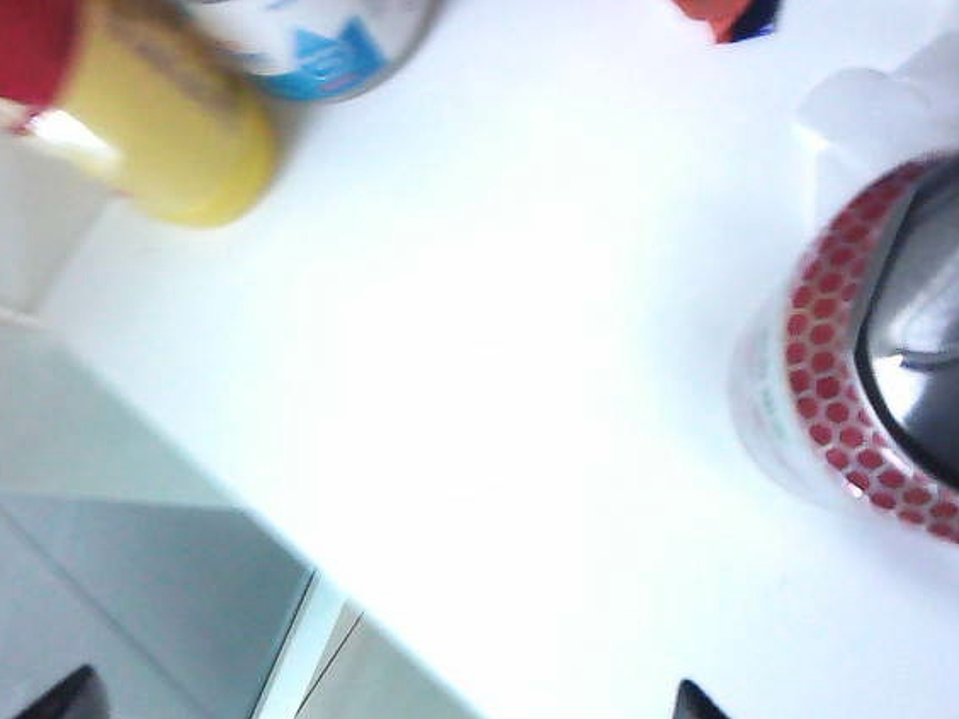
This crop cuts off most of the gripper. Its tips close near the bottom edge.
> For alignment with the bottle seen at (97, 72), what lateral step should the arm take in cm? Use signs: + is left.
9.4
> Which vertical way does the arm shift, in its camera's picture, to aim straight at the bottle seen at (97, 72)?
up
